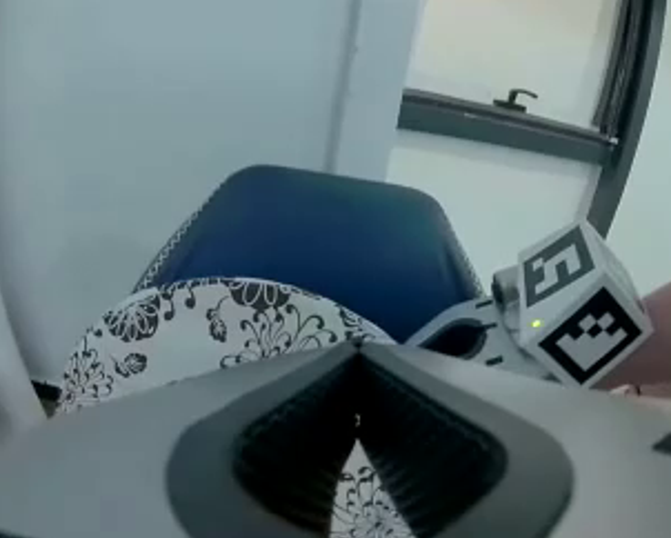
dist the blue chair at column 305, row 234 to point column 389, row 290:
12.6 cm
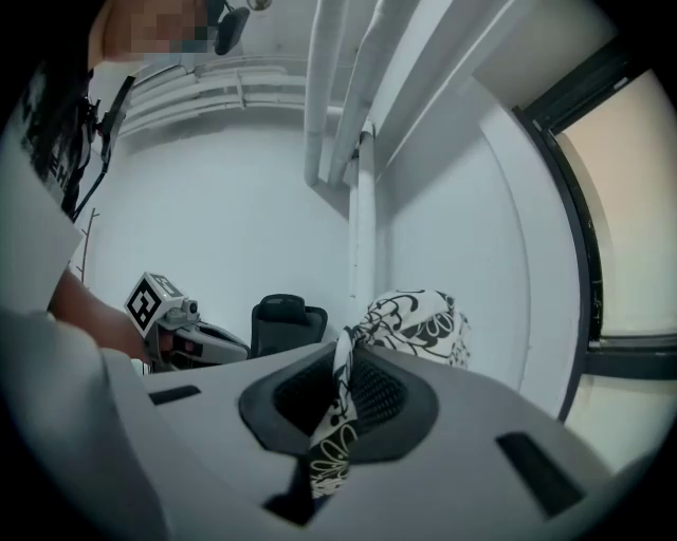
dist point column 471, row 176 to point column 341, row 234:
99.7 cm
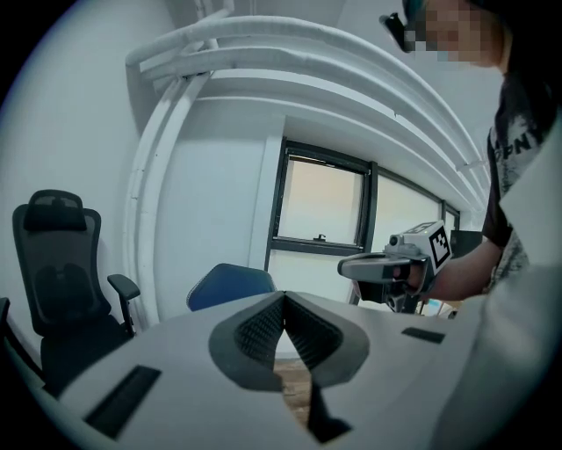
dist point column 317, row 112 to point column 211, row 268:
132.0 cm
